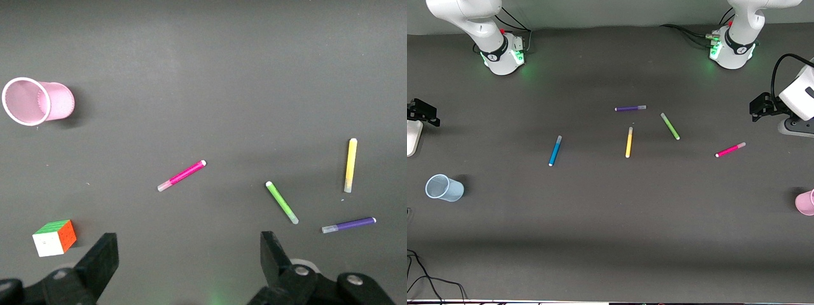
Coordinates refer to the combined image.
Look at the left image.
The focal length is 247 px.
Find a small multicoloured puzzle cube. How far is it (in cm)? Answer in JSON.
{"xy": [55, 237], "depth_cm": 57.6}
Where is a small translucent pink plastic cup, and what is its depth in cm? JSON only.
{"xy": [37, 102], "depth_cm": 54.5}
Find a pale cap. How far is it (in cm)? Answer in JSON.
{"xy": [165, 185], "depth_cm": 60.0}
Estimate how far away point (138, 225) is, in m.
0.630
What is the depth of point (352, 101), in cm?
55.1
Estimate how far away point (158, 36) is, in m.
0.525
